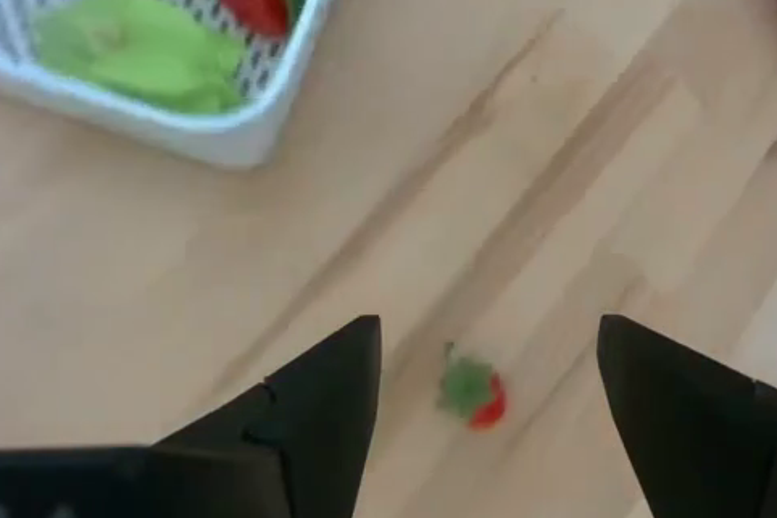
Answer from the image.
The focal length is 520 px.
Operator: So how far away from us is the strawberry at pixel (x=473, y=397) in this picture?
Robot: 229 millimetres
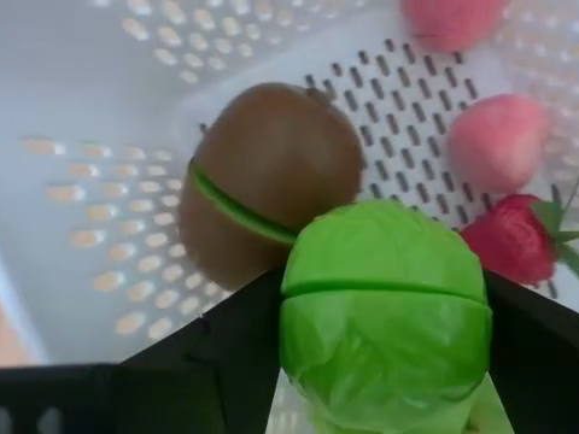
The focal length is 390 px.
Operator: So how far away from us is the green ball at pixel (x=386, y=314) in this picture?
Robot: 73 millimetres
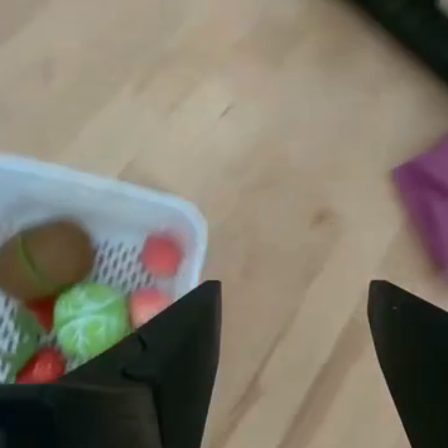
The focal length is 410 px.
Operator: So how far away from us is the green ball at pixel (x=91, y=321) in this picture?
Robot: 265 millimetres
